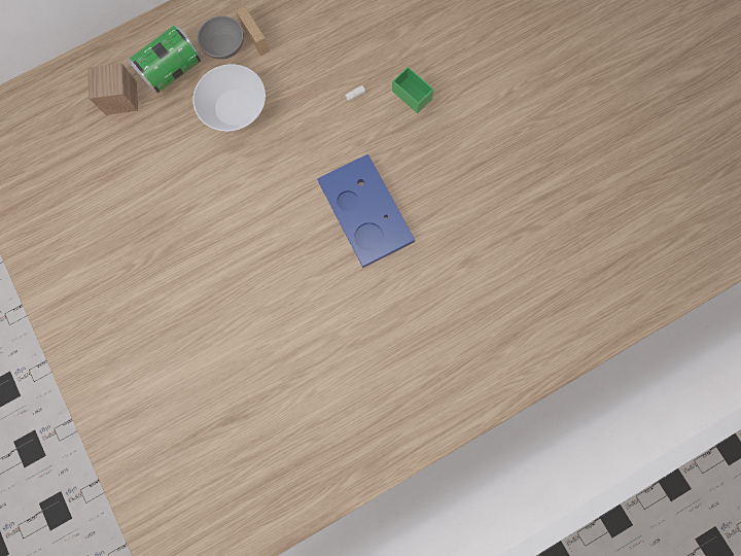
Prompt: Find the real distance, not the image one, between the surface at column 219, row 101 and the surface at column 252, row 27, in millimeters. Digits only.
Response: 148

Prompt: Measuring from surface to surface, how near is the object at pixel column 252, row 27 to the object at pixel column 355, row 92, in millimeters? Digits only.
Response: 176

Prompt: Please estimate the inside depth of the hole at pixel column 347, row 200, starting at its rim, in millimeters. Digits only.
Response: 8

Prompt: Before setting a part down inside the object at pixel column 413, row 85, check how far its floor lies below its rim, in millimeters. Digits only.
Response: 33

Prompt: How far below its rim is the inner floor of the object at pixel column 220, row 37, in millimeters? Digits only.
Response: 26

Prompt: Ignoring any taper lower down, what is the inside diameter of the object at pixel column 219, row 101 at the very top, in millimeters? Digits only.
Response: 127

